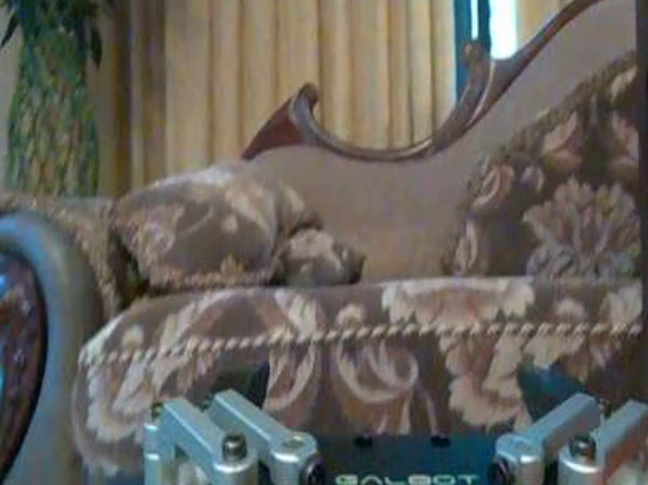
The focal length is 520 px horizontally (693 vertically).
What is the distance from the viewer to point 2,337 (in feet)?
3.401

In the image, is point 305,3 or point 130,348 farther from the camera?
point 305,3

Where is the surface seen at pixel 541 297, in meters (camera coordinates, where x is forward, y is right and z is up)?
(0.765, 0.331, -0.063)

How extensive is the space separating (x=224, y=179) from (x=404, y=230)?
2.073ft

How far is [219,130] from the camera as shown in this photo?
2.619 m

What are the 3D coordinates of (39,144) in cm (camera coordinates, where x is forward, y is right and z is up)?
(206.0, -108.8, 28.6)

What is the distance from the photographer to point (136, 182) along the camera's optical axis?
9.072 ft

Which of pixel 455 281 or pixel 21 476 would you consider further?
pixel 21 476

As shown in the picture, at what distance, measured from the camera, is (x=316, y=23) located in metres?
2.414

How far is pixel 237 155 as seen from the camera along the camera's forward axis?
2.612 meters

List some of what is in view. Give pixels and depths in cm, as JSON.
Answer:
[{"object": "brown floral-upholstered sofa", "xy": [374, 324], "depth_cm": 80.1}]

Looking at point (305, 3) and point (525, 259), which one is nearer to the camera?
point (525, 259)

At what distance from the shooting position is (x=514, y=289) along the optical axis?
2.584ft

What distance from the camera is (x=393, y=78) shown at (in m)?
2.337

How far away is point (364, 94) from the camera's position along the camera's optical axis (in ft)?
7.839

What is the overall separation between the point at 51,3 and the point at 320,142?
1.072 m

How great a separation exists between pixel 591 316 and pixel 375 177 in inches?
41.97

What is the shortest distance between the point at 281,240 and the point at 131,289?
457mm
